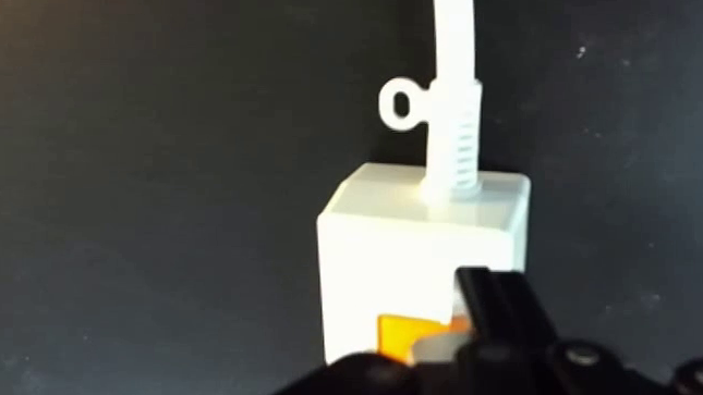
Give the depth of the point at x=607, y=5 relative to the camera. [metres] Leave out the unit.
0.203
The point at x=673, y=255 is how far from the ribbed sleeve at x=457, y=138? [metres] Leave out the unit.
0.072
Estimate depth: the ribbed sleeve at x=457, y=138. [metres] Leave out the unit.
0.203
Now determine: the point at x=360, y=312 or the point at x=56, y=75, which is farther from the camera?
point at x=56, y=75
Along the viewing direction, how far away is the point at x=673, y=255? [metres] Leave out the unit.
0.222
